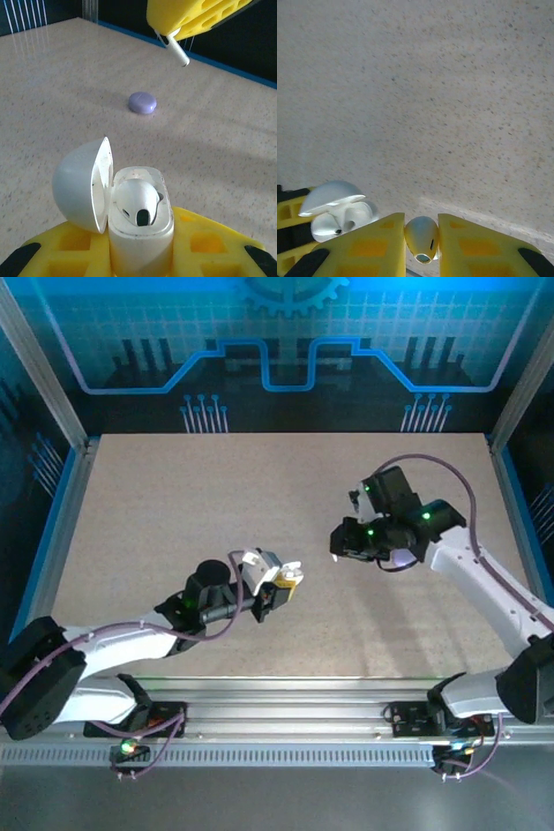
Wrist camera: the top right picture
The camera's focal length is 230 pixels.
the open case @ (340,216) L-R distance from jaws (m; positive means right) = -0.057
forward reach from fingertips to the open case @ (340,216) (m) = 0.051
